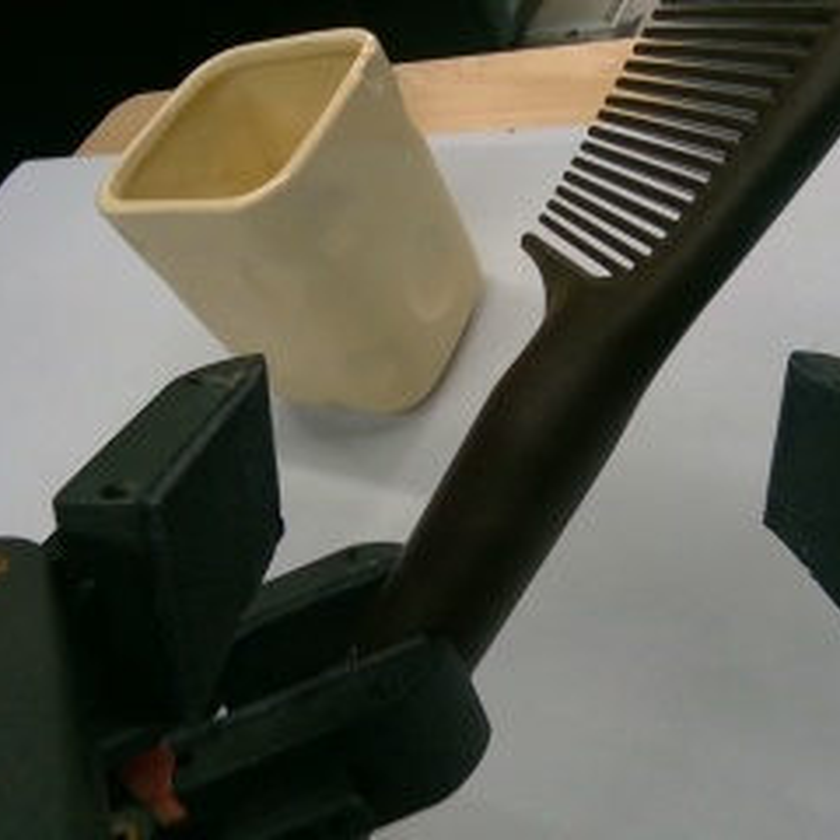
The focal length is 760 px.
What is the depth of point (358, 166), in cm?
22.5
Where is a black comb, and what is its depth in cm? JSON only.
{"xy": [754, 75], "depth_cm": 10.2}
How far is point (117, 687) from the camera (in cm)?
7.4
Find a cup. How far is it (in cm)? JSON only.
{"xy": [274, 197], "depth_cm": 20.6}
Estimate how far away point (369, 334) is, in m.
0.250
